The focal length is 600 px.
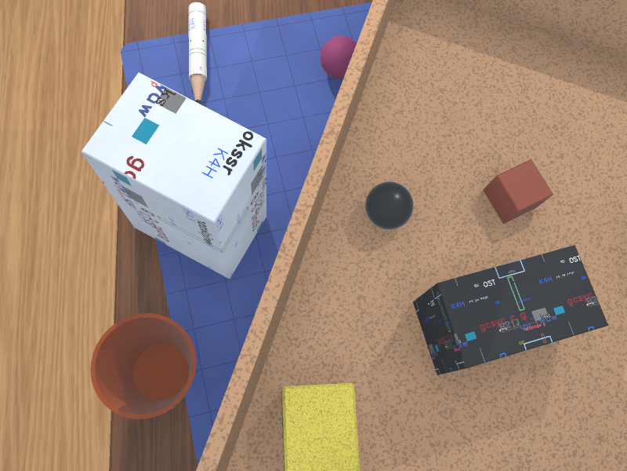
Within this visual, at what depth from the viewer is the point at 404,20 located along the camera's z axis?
0.615 meters

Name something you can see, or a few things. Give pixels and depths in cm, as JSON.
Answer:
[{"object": "marker", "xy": [197, 49], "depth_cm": 57.1}, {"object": "cup", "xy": [143, 366], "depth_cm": 49.6}, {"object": "cube", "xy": [517, 191], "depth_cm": 52.8}, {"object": "box", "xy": [508, 310], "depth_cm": 45.1}]

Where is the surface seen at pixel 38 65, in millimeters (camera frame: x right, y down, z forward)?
(-581, -359, 1263)

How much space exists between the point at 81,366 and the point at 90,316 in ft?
0.299

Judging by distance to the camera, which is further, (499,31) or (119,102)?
(499,31)

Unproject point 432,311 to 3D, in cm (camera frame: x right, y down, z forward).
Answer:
(9.6, 6.1, 48.3)

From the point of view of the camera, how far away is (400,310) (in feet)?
1.731

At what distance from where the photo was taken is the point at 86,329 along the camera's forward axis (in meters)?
1.114

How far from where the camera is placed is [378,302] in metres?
0.528

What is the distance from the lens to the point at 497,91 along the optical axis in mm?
599

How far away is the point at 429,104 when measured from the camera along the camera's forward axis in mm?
589

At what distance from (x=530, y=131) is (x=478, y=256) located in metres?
0.143

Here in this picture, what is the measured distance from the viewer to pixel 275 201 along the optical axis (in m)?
0.550

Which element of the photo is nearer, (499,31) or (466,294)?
(466,294)

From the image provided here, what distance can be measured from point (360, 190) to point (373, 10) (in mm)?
181

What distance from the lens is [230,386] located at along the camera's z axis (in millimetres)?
337

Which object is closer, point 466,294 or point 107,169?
point 107,169

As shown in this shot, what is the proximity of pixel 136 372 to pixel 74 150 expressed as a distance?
846 mm
